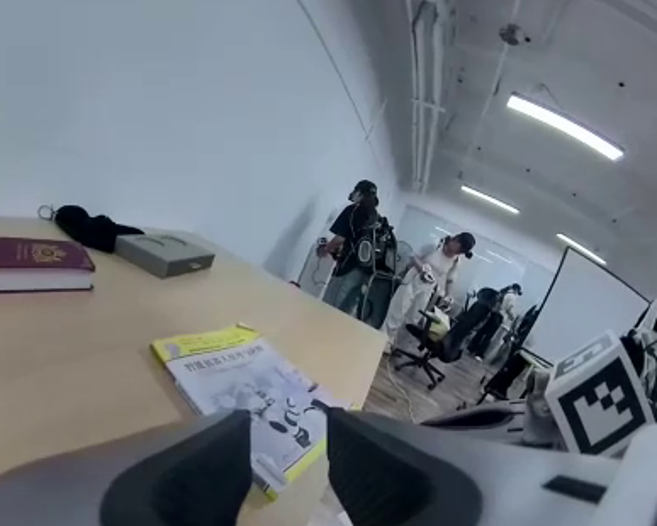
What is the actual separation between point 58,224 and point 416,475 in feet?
3.079

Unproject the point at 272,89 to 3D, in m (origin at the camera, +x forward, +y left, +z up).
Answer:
(1.227, 0.268, 0.938)

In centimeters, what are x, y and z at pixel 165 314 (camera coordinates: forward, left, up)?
(39.2, 28.7, -9.0)

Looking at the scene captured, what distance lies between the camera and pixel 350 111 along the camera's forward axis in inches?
84.55

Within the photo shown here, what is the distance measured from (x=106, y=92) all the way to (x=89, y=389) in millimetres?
882

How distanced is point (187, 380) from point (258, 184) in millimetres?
1380

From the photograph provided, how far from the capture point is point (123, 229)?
2.036ft

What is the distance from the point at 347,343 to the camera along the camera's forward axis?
2.130 ft

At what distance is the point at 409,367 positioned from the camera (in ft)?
10.062

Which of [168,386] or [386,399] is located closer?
[168,386]

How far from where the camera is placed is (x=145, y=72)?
629 mm

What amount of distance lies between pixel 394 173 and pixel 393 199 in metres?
0.644

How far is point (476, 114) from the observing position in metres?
3.712

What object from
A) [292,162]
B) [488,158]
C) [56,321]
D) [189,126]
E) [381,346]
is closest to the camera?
[56,321]

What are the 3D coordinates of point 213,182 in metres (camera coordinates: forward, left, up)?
(1.141, 0.545, 0.402)

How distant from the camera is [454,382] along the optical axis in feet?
10.370

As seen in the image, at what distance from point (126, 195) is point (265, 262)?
1208 millimetres

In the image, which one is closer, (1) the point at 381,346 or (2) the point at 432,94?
(1) the point at 381,346

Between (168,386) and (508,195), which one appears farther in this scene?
(508,195)

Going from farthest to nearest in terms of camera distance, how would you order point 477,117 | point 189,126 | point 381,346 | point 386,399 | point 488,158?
point 488,158, point 477,117, point 386,399, point 189,126, point 381,346

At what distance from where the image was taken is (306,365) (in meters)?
0.454

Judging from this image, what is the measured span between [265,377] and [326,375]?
150 mm

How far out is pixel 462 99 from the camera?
3.549 metres
